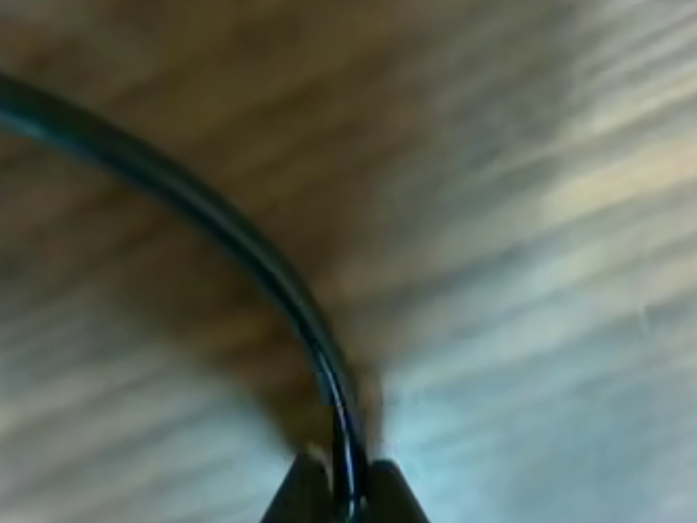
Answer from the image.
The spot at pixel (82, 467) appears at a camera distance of 0.100 m.
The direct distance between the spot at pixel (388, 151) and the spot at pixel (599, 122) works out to 0.027 m.
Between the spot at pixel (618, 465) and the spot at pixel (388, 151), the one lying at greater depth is the spot at pixel (618, 465).
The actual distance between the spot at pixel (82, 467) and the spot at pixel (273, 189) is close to 0.051 m.
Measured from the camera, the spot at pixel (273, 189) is 0.084 m away.
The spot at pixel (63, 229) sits 0.084 m from the camera.
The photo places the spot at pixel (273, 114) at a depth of 0.080 m.
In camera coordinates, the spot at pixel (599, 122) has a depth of 0.084 m.
